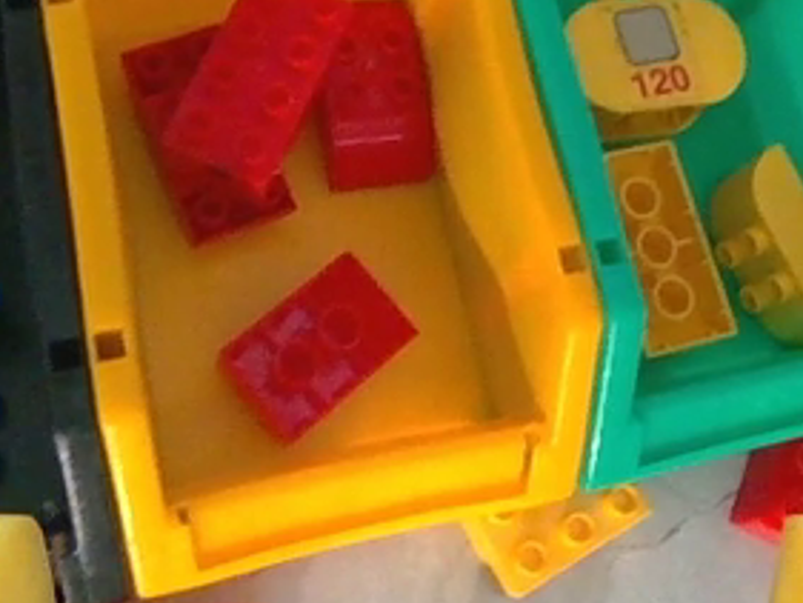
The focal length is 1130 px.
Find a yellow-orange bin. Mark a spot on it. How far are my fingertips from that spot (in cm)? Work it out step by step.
Where the fingertips would meet: pixel (413, 579), depth ≈ 9.3 cm
Yellow-orange bin: pixel (270, 510), depth ≈ 28.1 cm
Forward = object depth − fingertip depth = 28.1 − 9.3 = 18.8 cm
Right of the fingertips ≈ -3.4 cm
Down from the fingertips ≈ 5.4 cm
Distance = √(forward² + right² + down²) = √(18.8² + (-3.4)² + 5.4²) = 19.9 cm
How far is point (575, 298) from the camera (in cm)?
27.6
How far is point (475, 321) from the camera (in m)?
0.341
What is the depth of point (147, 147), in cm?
34.1
